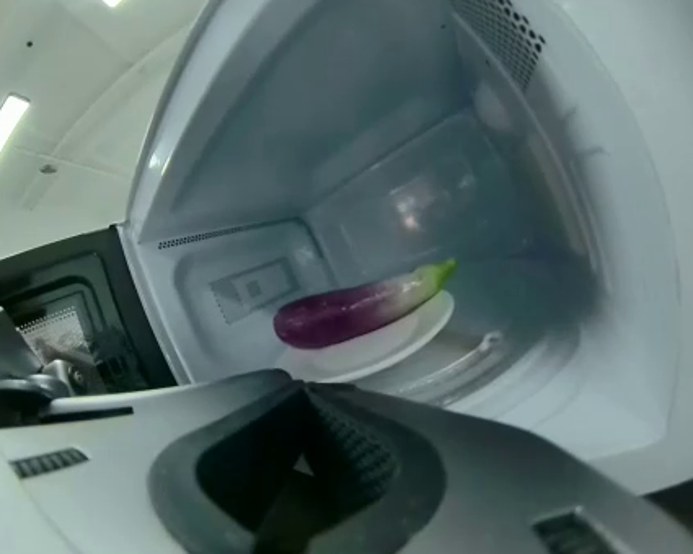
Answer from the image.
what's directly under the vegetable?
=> a white plate
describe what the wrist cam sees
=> The camera looks past a dark-lined gripper into an open, light-coloured appliance interior. Inside is a long purple item with a pale section and a green tip. A ceiling with lights shows at the upper left, and part of the dark open door is at the left.
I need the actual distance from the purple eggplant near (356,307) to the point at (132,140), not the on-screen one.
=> 381.5 centimetres
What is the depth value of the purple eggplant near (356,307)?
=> 18.9 centimetres
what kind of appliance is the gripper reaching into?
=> a microwave
